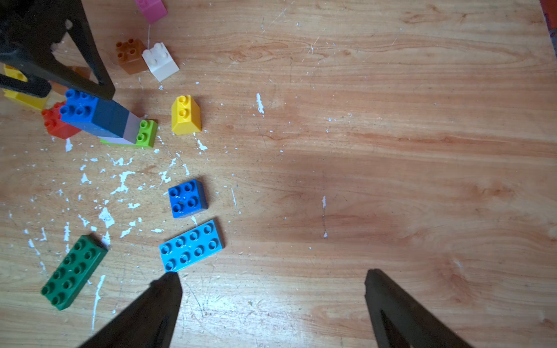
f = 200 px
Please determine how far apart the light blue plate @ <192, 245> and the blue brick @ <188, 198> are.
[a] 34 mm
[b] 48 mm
b
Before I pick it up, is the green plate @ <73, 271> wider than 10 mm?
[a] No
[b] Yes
b
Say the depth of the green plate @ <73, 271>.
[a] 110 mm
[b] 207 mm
b
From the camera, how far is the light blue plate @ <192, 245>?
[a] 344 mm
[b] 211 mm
b
